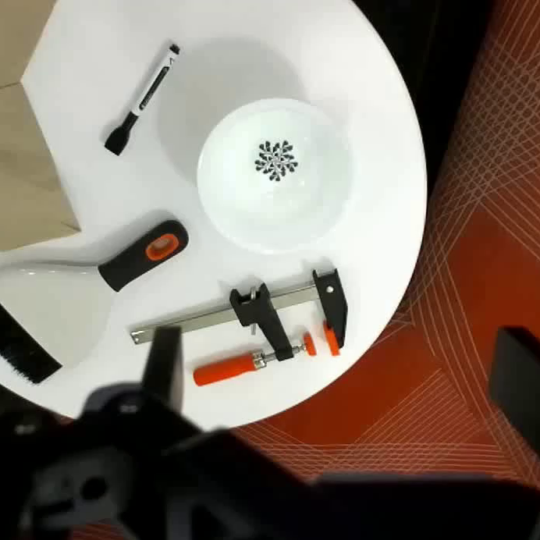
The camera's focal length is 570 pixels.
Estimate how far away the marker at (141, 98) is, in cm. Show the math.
Real size ≈ 11.9 cm
Edges: (111, 151), (173, 44)
Apparent size = √((173 − 111)² + (151 − 44)²) = 124 px
Distance = focal length × real size ÷ apparent size = 570 × 11.9 ÷ 124 = 54.7 cm
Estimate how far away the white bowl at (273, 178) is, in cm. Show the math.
Real size ≈ 14.4 cm
Edges: (274, 99), (274, 253)
Apparent size = 253 − 99 = 154 px
Distance = focal length × real size ÷ apparent size = 570 × 14.4 ÷ 154 = 53.3 cm
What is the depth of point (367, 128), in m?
0.559
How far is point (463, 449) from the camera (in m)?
1.113
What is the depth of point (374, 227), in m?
0.609
